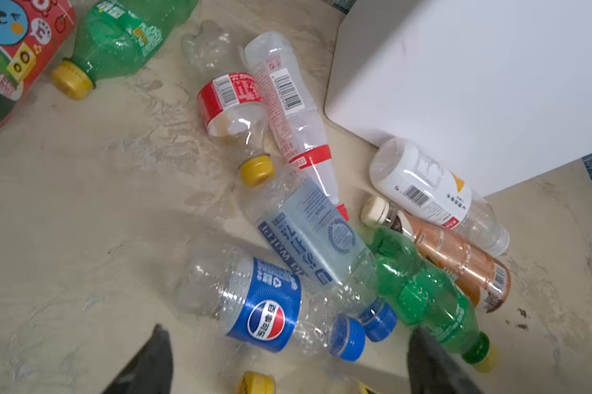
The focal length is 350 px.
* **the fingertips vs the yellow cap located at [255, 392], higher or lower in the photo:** higher
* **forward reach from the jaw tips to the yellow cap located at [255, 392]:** 73 mm
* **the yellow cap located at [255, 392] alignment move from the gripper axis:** 25 mm to the left / 149 mm down
